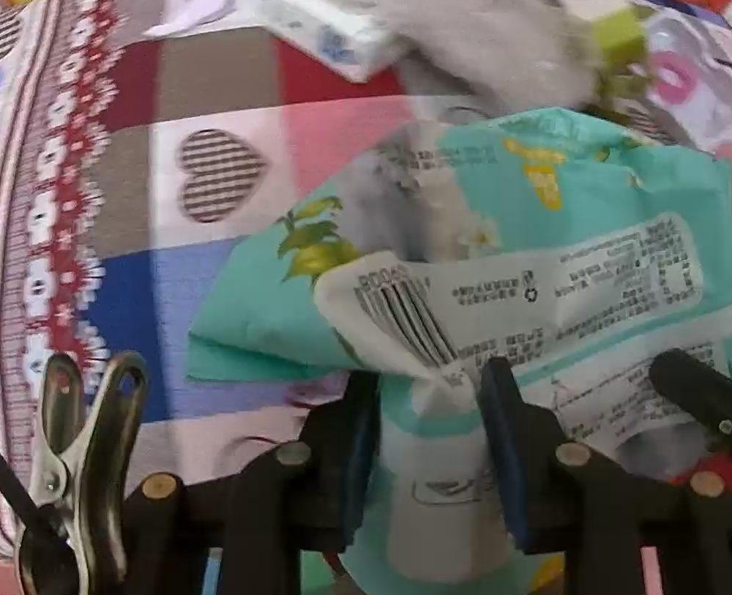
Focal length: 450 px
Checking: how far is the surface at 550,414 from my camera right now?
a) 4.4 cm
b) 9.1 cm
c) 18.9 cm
b) 9.1 cm
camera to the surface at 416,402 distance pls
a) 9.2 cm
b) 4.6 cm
a) 9.2 cm
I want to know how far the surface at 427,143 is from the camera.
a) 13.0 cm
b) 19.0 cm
a) 13.0 cm
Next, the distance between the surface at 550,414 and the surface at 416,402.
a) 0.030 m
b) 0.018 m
a) 0.030 m
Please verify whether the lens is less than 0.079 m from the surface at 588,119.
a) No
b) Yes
a) No
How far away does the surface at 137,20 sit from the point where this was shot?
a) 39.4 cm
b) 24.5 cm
b) 24.5 cm
